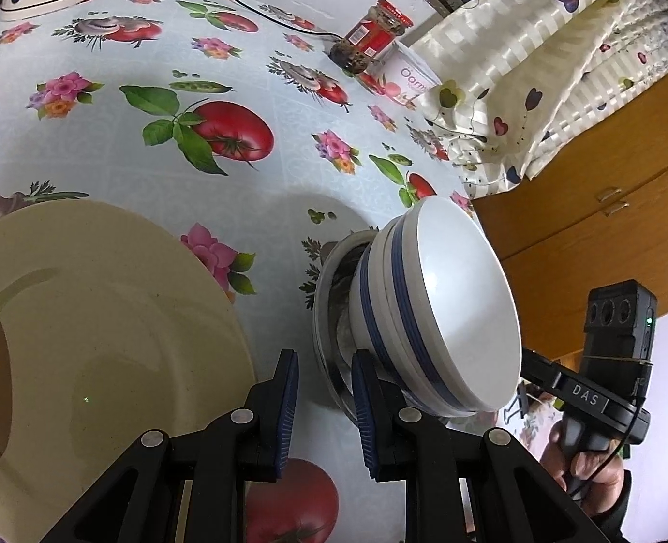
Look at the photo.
What's the length of the vector from the surface at (177, 148) to the surface at (261, 323)? Use cm. Digits only. 12.4
In this image, is the surface at (504, 384) over 5.5 cm away from the camera? Reply YES or NO. YES.
Roughly how far is the surface at (473, 101) from the surface at (312, 155) in the actual scene? Use cm. Digits only. 57.5
From where this photo was taken, how far away is the surface at (177, 148)? Use cm. Digits only. 16.0
Estimate the distance from the camera to the surface at (261, 323). Use cm. Digits only. 15.5
how much behind the surface at (240, 447) is the surface at (312, 155)
Use cm. Digits only. 17.3
